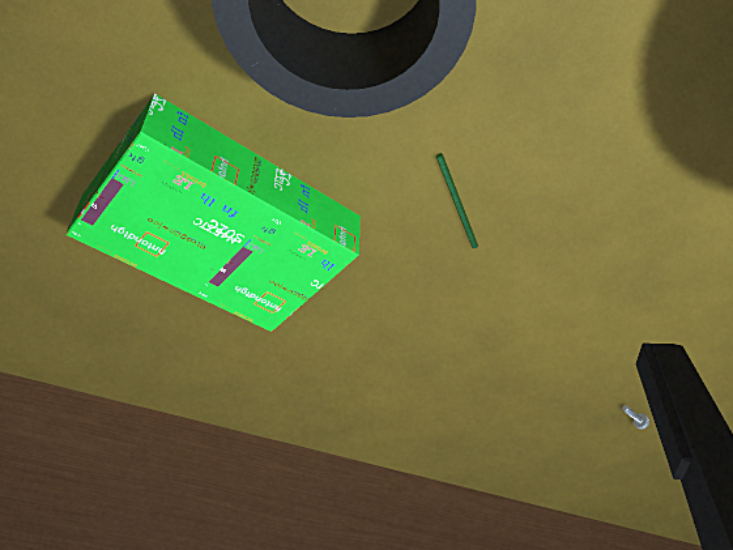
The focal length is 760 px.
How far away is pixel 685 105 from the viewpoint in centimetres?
38.6

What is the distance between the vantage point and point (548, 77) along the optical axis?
376 millimetres

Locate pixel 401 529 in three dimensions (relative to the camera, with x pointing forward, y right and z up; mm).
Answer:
(2597, 121, -868)

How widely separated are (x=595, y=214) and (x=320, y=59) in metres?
0.196

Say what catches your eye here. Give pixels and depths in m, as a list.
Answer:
- box (214, 218): 0.405 m
- bolt (638, 418): 0.589 m

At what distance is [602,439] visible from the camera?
627 millimetres

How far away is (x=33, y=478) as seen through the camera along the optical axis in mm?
2358

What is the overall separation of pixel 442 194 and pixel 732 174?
0.537 feet

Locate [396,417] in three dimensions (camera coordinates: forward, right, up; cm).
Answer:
(60.6, 2.4, -11.4)

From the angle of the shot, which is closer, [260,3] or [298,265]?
[260,3]

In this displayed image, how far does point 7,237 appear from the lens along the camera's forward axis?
466mm

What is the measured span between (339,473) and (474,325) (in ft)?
6.199

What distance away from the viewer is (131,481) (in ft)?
7.757

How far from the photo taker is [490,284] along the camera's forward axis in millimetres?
489

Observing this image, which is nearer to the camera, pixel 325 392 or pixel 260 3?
pixel 260 3

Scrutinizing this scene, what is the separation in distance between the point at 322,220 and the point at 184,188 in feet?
0.247

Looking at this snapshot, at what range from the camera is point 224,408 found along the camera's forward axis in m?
0.600
